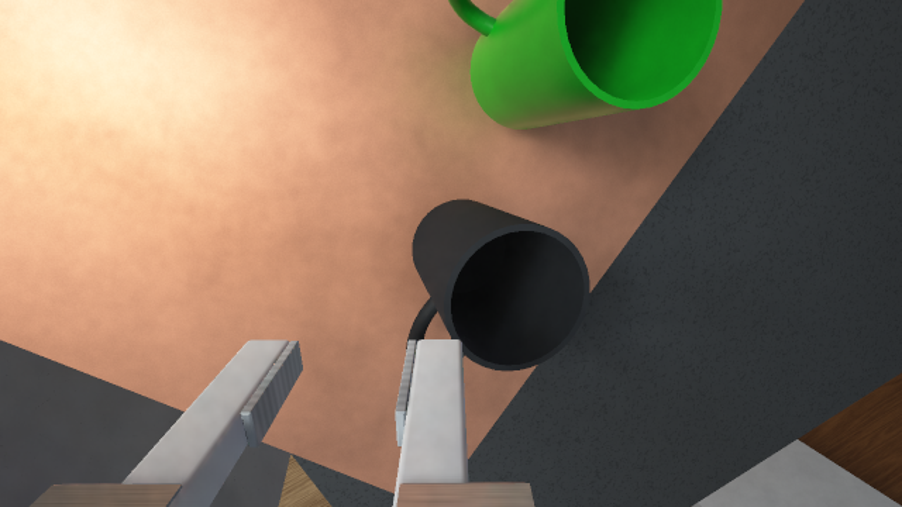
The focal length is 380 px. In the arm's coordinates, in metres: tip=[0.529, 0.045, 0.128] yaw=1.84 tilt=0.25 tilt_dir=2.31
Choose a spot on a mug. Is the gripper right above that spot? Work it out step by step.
Mug: at (499, 285)
Spot straight below the gripper: (357, 248)
Error right in the picture ≈ 0.092 m
Error up in the picture ≈ -0.026 m
Picture right, in the arm's axes = (cos(yaw), sin(yaw)) = (cos(1.84), sin(1.84)) = (-0.266, 0.964)
Picture up, in the arm's axes = (-sin(yaw), cos(yaw)) = (-0.964, -0.266)
Move = error right × picture right + error up × picture up = 0.092 × (-0.266, 0.964) + (-0.026) × (-0.964, -0.266) = (0.001, 0.096) m
New position = tip + move = (0.529, 0.045) + (0.001, 0.096) = (0.530, 0.141) m
Distance to move = √(0.001² + 0.096²) = 0.096 m
Lined up (within 0.02 m)? 0.096 ≥ 0.02, so no
